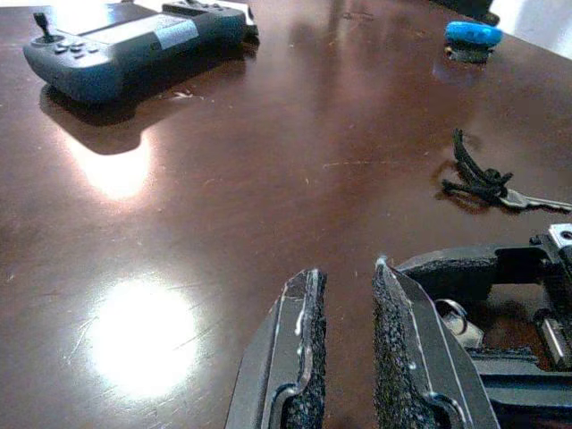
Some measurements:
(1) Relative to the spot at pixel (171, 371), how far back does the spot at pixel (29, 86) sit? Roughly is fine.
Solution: roughly 6 in
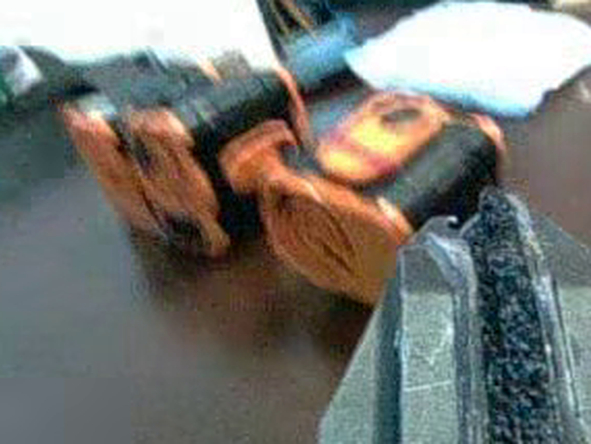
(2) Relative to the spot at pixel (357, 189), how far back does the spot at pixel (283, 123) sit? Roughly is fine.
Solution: roughly 5 in
